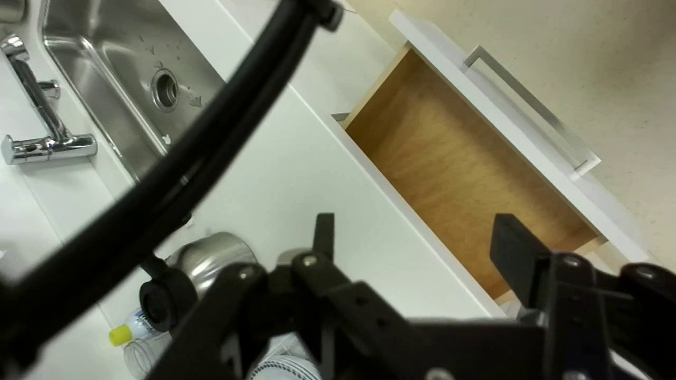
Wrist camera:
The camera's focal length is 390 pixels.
<question>Tell me the distance between the point at x=462, y=210 and the point at x=396, y=338.
a: 4481 millimetres b: 1207 millimetres c: 626 millimetres d: 2325 millimetres</question>
<answer>c</answer>
<question>Given 890 millimetres, is the point at x=462, y=210 nearer the camera than that?
a: No b: Yes</question>
<answer>b</answer>
<question>Which lies at the greater depth: the point at x=572, y=355 or the point at x=266, y=187?
a: the point at x=266, y=187 b: the point at x=572, y=355</question>
<answer>a</answer>
<question>Check if the point at x=396, y=338 is closer to camera than the point at x=588, y=130.
a: Yes b: No</question>
<answer>a</answer>
<question>Say whether the point at x=143, y=100 is located less than 700 millimetres from the camera that shot this.
a: No b: Yes</question>
<answer>a</answer>
